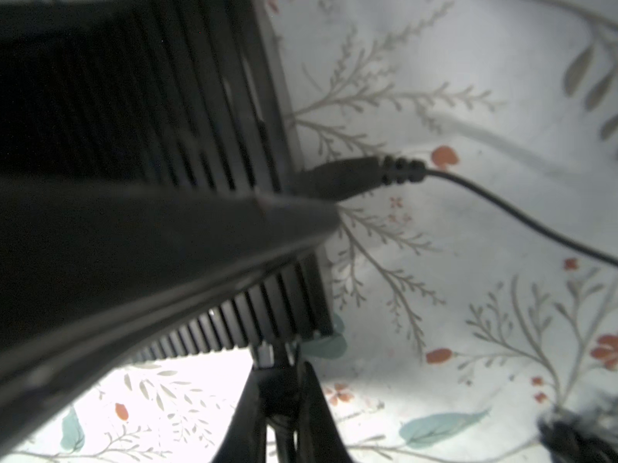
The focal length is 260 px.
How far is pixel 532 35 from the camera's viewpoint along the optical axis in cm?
6.5

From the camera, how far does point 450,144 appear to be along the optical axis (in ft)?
0.237

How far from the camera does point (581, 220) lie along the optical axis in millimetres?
78

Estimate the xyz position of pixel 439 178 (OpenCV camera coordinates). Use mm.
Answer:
(35, -14, 75)

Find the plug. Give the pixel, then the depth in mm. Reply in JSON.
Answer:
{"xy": [270, 355], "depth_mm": 79}

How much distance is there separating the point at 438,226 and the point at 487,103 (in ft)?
0.102

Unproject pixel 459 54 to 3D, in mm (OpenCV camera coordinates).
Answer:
(36, -40, 66)

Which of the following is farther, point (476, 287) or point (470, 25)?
point (476, 287)

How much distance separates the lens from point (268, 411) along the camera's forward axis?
0.229ft

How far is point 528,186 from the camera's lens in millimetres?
76

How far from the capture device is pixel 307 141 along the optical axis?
0.072 metres

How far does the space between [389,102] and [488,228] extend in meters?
0.044

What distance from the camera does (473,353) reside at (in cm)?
9.3

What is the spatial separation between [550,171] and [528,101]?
1.9cm

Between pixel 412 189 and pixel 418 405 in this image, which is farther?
pixel 418 405

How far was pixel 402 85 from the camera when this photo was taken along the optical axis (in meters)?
0.068

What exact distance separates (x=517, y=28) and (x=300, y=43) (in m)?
0.050
